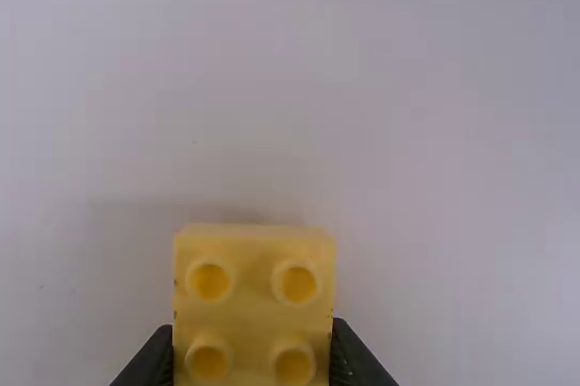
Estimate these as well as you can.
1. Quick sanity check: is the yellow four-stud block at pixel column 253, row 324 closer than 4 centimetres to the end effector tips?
Yes
